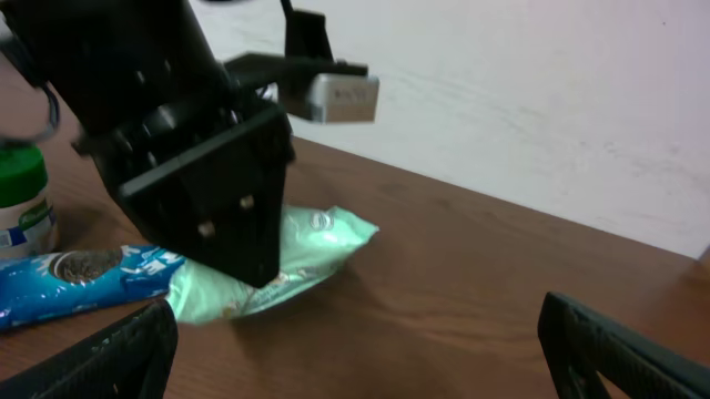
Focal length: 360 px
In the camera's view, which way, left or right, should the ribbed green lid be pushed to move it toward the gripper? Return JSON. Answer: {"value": "right"}
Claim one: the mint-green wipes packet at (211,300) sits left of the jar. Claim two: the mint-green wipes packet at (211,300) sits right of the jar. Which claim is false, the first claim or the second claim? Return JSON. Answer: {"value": "the first claim"}
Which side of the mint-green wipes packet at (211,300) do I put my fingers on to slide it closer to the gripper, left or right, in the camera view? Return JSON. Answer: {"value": "left"}
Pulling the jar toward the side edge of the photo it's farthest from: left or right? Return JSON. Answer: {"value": "right"}
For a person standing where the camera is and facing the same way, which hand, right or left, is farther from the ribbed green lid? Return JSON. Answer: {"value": "right"}
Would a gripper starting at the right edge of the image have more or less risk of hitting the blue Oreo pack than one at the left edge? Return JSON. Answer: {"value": "less"}
